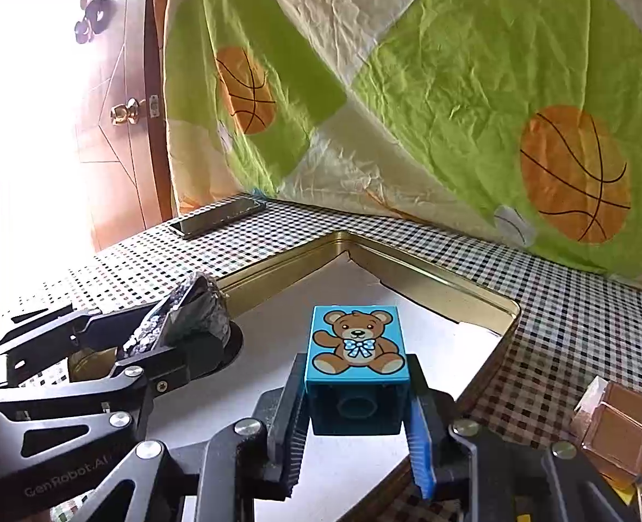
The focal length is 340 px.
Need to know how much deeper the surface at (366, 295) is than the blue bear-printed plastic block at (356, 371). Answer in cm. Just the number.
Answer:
21.5
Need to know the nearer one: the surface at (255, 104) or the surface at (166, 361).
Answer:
surface at (166, 361)
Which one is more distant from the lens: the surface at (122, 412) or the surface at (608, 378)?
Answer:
surface at (608, 378)
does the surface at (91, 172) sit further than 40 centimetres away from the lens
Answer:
Yes.
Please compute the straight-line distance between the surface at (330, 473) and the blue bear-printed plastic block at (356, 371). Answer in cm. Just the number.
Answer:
10.9
